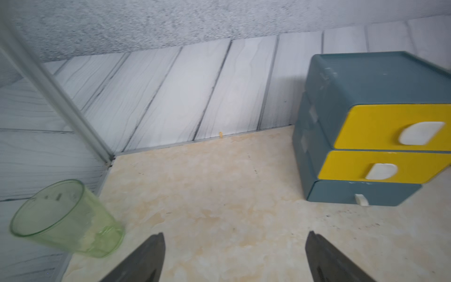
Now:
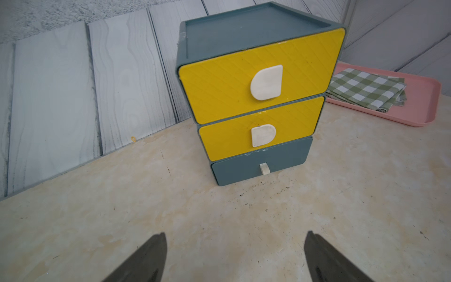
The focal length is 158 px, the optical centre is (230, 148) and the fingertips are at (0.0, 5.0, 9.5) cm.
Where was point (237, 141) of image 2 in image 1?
[353, 170]
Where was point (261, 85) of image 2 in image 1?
[413, 133]
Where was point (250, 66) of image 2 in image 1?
[412, 116]
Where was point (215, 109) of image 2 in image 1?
[355, 140]
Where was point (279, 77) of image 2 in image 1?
[434, 131]
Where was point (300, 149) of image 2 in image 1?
[403, 193]
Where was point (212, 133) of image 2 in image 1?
[338, 157]
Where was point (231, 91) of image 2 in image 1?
[380, 130]
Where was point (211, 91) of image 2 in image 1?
[364, 127]
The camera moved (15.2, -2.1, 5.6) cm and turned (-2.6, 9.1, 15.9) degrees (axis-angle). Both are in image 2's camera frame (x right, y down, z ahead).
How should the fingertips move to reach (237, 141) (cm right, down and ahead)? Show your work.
In image 1: (353, 170)
Lens distortion: small
Without the rotation = (353, 170) rotated by (2.6, -9.1, -15.9) degrees = (317, 133)
Disparity in x = 317 - 237 = 80 px
Pixels from centre = 317 - 230 = 87 px
Depth = (focal length * move right - pixels from centre * move ahead) / disparity = (158 * 15.2 - 87 * 5.6) / 80 = (2401.6 - 487.2) / 80 = 1914.4 / 80 = 23.9 cm
Right of the camera = (x - centre x) * depth / focal length = (237 - 230) * 23.9 / 158 = 1.1 cm
Down from the camera = (y - centre y) * depth / focal length = (141 - 148) * 23.9 / 158 = -1.1 cm
Offset = (right, down, depth) - fingertips = (1.1, -1.1, 23.9) - (0.0, 5.0, 9.5) = (1.1, -6.1, 14.4) cm
Between the fingers? no
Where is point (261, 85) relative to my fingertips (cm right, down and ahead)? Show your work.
In image 1: (413, 133)
Lens distortion: small
Without the rotation = (413, 133) rotated by (2.6, -9.1, -15.9) degrees = (355, 89)
Disparity in x = 355 - 261 = 94 px
Pixels from centre = 355 - 230 = 125 px
Depth = (focal length * move right - pixels from centre * move ahead) / disparity = (158 * 15.2 - 125 * 5.6) / 94 = (2401.6 - 700) / 94 = 1701.6 / 94 = 18.1 cm
Right of the camera ≈ 3.6 cm
Down from the camera ≈ -6.8 cm
Offset = (right, down, depth) - fingertips = (3.6, -6.8, 18.1) - (0.0, 5.0, 9.5) = (3.6, -11.8, 8.6) cm
Between the fingers? no
